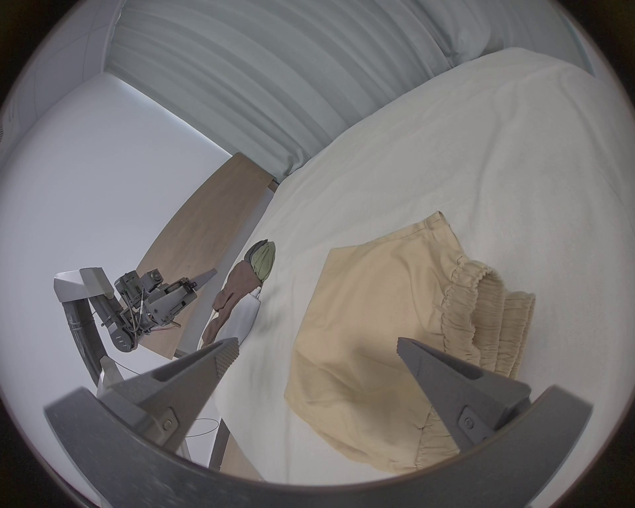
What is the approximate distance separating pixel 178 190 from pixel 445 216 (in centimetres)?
140.1

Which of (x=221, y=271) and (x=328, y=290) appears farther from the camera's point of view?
(x=221, y=271)

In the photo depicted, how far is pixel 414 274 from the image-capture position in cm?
17.0

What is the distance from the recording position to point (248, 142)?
1141mm

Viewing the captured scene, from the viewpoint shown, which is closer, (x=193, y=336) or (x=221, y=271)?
(x=193, y=336)

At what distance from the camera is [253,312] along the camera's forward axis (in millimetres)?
460

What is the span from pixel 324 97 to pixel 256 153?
0.670m

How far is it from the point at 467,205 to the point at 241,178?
4.611ft

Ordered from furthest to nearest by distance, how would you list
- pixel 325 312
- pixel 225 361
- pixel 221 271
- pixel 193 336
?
1. pixel 221 271
2. pixel 193 336
3. pixel 325 312
4. pixel 225 361

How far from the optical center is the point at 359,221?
34.0cm

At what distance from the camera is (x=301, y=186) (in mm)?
861

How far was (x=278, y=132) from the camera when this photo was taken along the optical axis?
3.564ft

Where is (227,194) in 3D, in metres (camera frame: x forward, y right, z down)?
(1.111, -0.642, -0.427)

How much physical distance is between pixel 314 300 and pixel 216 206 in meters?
1.100

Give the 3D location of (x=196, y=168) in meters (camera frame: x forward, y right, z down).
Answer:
(1.048, -0.903, -0.645)

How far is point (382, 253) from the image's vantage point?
205mm

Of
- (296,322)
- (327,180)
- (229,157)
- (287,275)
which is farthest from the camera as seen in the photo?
(229,157)

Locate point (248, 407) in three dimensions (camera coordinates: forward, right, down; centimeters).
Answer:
(26.2, -13.8, 31.1)

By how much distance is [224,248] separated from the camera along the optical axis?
101.2 cm

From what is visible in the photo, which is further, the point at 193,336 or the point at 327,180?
the point at 193,336

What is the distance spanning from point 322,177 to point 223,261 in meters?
0.774

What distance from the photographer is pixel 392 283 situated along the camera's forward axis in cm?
18.3

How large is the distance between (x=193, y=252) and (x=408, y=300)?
1.094 metres
